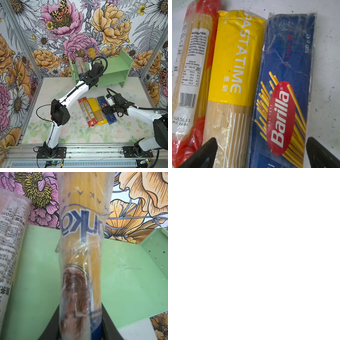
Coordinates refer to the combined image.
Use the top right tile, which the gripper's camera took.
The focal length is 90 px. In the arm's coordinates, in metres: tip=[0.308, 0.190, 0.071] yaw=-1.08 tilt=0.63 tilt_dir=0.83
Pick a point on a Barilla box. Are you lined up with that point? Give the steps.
Barilla box: pixel (287, 58)
Where the gripper would land, going straight down: (265, 134)
Offset right in the image: about 0.030 m
Offset up in the image: about 0.087 m
Image right, in the arm's axes = (cos(yaw), sin(yaw)) = (cos(-1.08), sin(-1.08)) = (0.471, -0.882)
Image up, in the arm's axes = (-sin(yaw), cos(yaw)) = (0.882, 0.471)
Move = offset right * image right + offset up * image up = 0.030 * (0.471, -0.882) + 0.087 * (0.882, 0.471) = (0.091, 0.015) m
Goal = tip + move = (0.308, 0.190) + (0.091, 0.015) = (0.399, 0.205) m
Distance to move = sqrt(0.091^2 + 0.015^2) = 0.092 m
Lined up (within 0.02 m)? 0.092 >= 0.02, so no
